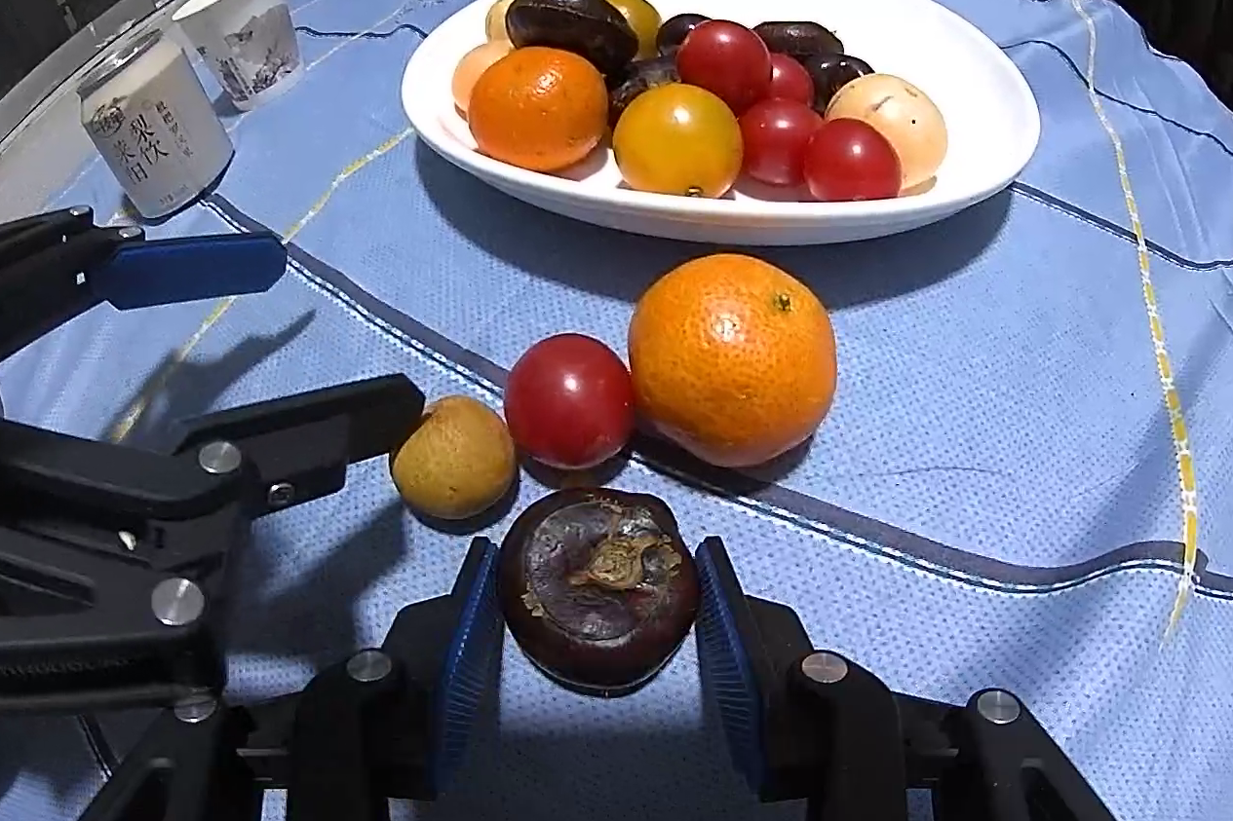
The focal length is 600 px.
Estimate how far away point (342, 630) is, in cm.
12.7
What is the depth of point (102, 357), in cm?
19.3
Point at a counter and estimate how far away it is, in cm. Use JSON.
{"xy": [1034, 421], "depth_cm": 13.5}
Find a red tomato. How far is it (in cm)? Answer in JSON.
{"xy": [568, 401], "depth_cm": 12.5}
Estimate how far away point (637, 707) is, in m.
0.113
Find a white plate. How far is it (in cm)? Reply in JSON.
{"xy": [966, 31], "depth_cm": 20.1}
